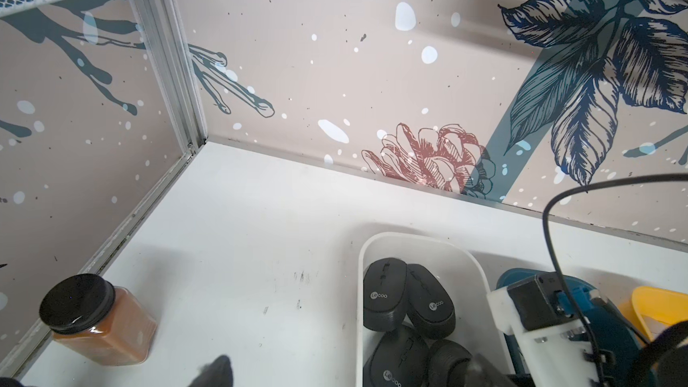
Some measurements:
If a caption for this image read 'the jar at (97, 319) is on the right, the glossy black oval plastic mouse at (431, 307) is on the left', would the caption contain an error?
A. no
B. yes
B.
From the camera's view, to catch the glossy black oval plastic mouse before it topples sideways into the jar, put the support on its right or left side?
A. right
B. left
B.
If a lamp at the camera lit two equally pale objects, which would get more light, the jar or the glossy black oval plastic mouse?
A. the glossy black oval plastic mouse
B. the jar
B.
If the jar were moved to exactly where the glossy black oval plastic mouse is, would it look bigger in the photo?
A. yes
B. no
B.
